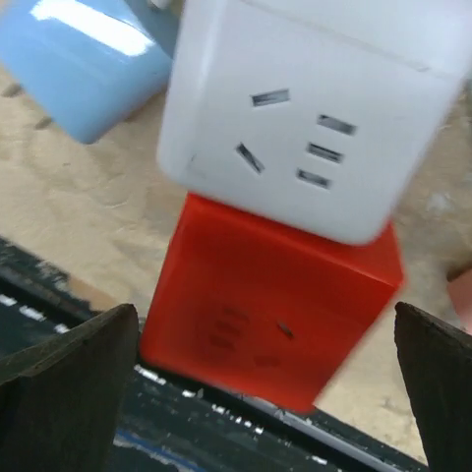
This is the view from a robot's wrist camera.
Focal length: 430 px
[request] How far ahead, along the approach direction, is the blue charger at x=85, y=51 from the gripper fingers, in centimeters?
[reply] 3.2cm.
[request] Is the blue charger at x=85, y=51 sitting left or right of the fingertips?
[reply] Left.
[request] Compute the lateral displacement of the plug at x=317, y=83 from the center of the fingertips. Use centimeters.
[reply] 1.1cm right.
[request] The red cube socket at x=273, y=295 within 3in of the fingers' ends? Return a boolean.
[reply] True
